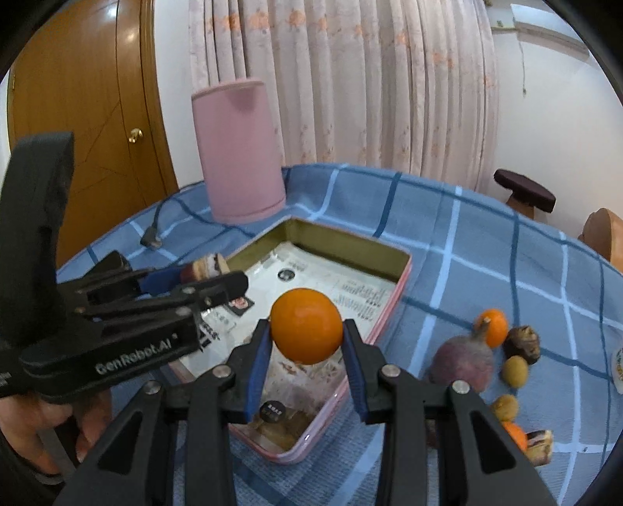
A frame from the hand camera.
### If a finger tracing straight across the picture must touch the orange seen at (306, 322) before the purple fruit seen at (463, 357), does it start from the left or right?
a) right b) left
b)

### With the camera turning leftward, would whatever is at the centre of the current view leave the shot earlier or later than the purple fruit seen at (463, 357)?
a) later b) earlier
a)

